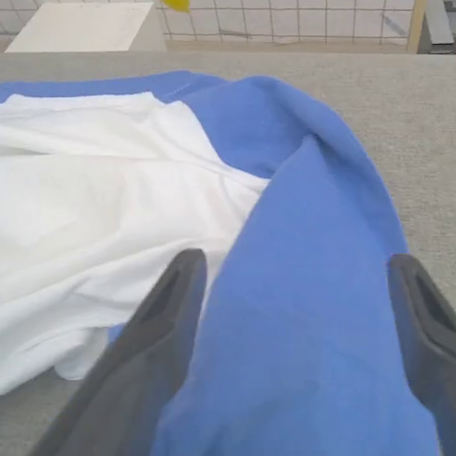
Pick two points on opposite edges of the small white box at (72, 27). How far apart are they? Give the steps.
Actual size ≈ 24.3 cm
Endpoints: (23, 27), (161, 27)
Size in pixels = 161 − 23 = 138 px
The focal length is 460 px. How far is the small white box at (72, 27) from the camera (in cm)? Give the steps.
Distance = focal length × actual size / size in pixels = 460 × 24.3 / 138 = 81.0 cm
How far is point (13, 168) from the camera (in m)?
0.235
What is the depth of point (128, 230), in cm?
19.8
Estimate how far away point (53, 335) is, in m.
0.182
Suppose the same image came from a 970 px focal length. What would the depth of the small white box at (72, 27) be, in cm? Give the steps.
Distance = focal length × actual size / size in pixels = 970 × 24.3 / 138 = 170.8 cm
